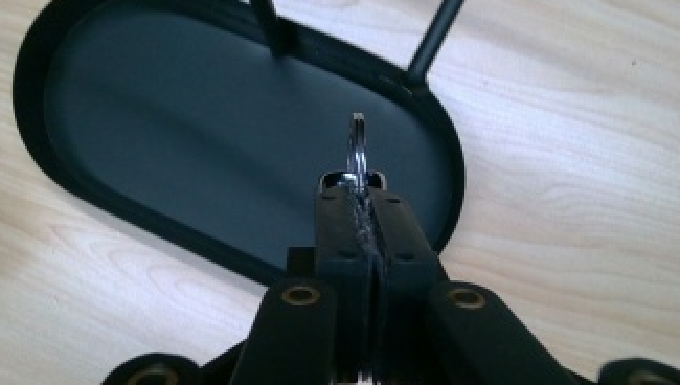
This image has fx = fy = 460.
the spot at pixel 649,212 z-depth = 297 mm
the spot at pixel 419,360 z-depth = 79 mm
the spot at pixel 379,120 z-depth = 304 mm
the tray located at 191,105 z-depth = 309 mm
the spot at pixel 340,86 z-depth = 306 mm
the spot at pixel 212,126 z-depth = 307 mm
